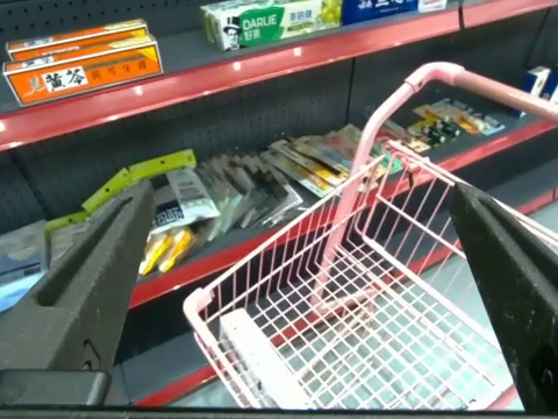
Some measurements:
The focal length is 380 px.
Is the surface at x=266, y=48 farther from the camera than the surface at x=548, y=70, or is it the other way around? Reply in plain English.
Comparing the surface at x=266, y=48 with the surface at x=548, y=70, the object at greater depth is the surface at x=548, y=70.

Is the surface at x=5, y=36 farther from the camera than the surface at x=237, y=320, or is it the other way around? Reply in plain English.
Comparing the surface at x=5, y=36 with the surface at x=237, y=320, the object at greater depth is the surface at x=5, y=36.

Is the surface at x=186, y=261 farther from the camera than the surface at x=150, y=370, or is it the other way around? Reply in plain English.
Comparing the surface at x=186, y=261 with the surface at x=150, y=370, the object at greater depth is the surface at x=150, y=370.

What's the camera depth reading for the surface at x=187, y=352? Reply in plain English.
The surface at x=187, y=352 is at a depth of 1.113 m.

